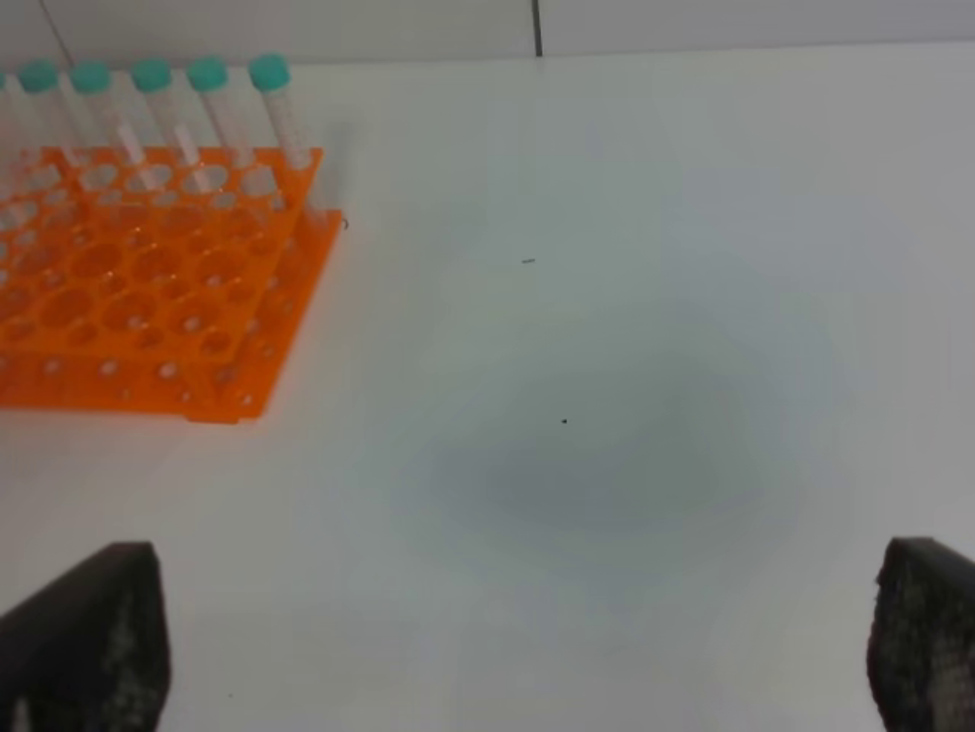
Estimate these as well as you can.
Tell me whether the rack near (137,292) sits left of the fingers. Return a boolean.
True
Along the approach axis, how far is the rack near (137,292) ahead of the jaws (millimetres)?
About 374 mm.
